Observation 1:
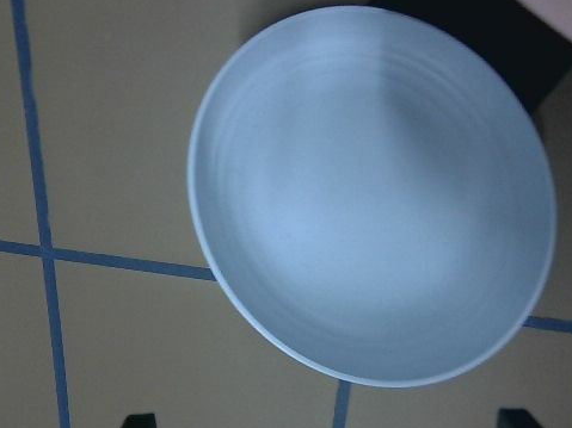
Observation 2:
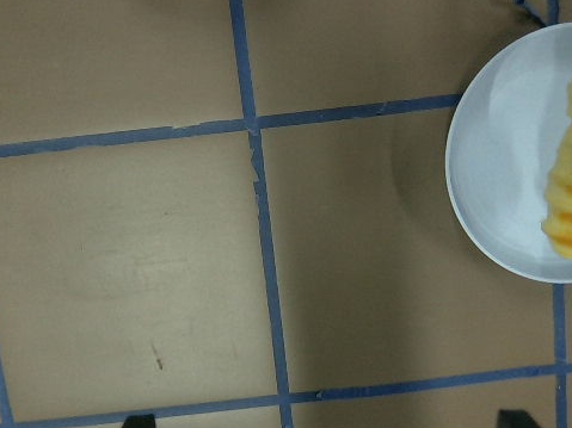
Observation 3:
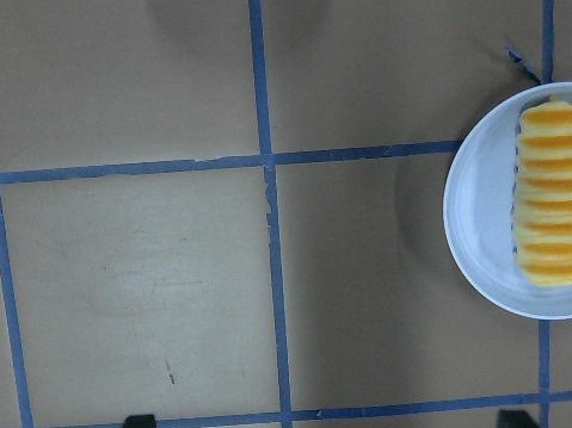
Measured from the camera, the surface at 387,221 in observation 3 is 49.1 centimeters away.
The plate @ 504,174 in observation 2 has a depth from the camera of 45.1 centimeters.
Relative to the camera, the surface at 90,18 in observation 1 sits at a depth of 35.5 centimeters.
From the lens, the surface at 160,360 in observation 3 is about 50.4 centimeters away.
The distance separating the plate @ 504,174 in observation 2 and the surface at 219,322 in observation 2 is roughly 26.4 centimeters.
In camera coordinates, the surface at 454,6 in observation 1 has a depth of 31.4 centimeters.
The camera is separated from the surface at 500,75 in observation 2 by 43.2 centimeters.
